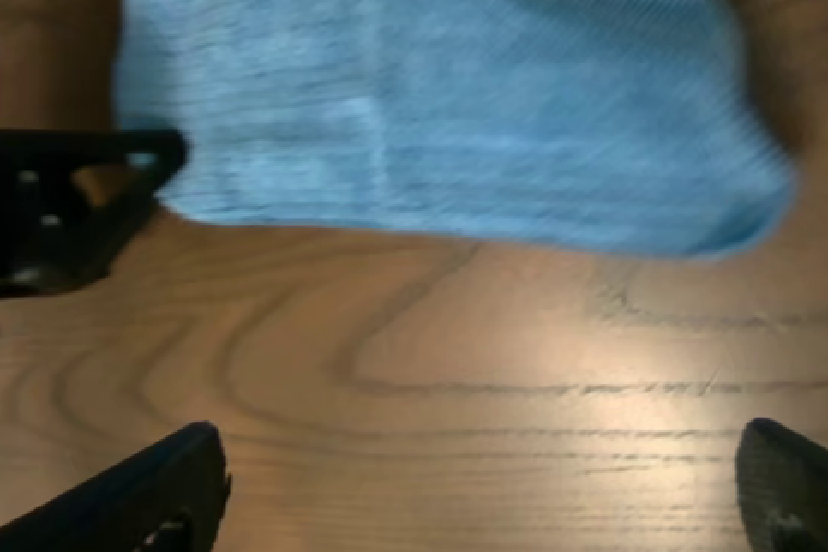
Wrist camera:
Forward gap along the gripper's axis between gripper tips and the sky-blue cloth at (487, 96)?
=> approximately 126 mm
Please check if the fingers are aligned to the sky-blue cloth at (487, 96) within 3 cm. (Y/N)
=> N
